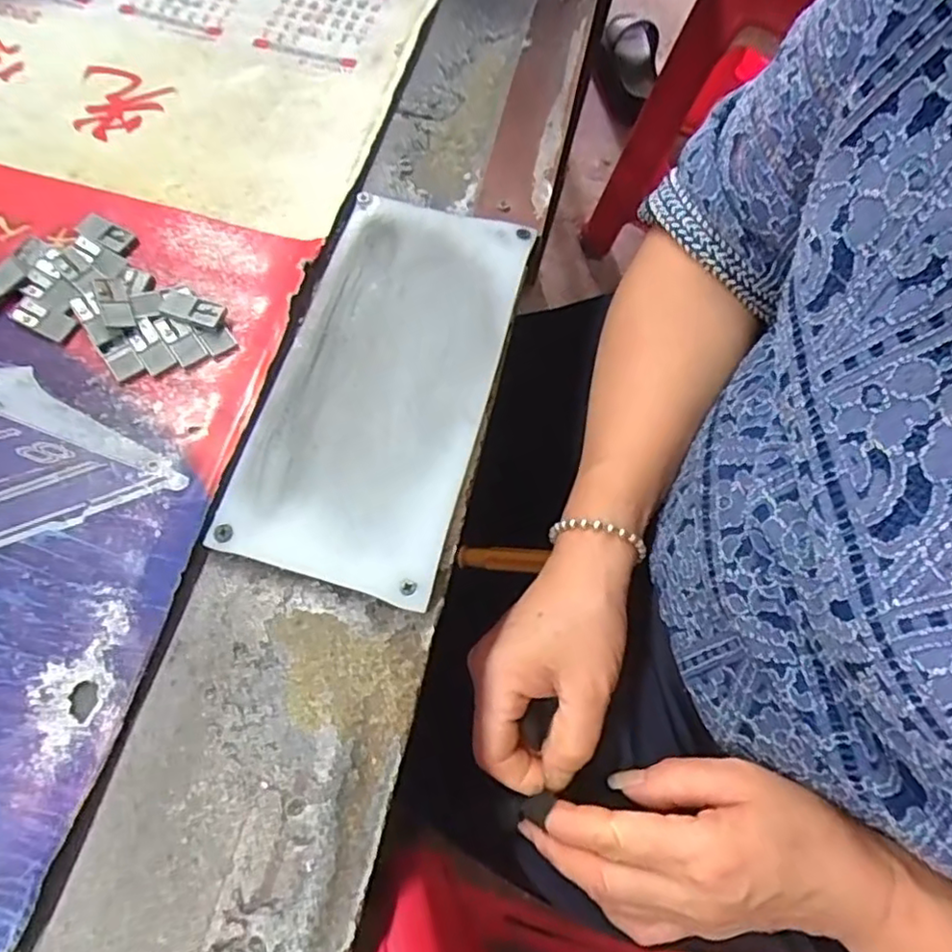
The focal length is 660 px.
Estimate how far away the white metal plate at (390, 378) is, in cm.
30.4
